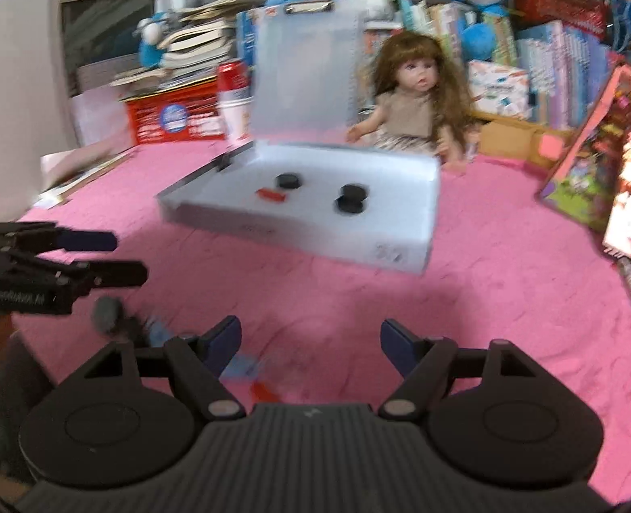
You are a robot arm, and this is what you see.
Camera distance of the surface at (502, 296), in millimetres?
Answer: 215 mm.
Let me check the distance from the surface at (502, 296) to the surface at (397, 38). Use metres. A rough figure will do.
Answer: 0.42 m.
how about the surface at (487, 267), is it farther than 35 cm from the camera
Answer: No.
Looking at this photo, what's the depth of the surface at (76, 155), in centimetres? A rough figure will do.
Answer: 48 cm.
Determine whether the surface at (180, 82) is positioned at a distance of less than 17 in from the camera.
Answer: No.
